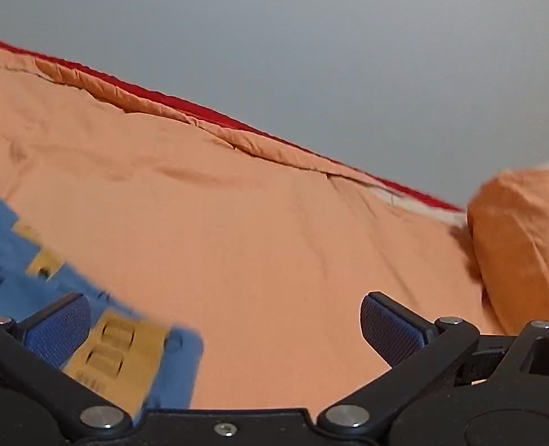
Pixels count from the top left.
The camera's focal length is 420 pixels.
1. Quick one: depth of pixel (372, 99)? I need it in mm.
1462
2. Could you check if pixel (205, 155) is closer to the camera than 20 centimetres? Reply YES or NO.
NO
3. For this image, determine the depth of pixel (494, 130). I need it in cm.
154.9
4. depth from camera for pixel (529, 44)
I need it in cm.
140.1
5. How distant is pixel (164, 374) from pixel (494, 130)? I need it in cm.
173.3
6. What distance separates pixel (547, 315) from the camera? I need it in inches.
12.4
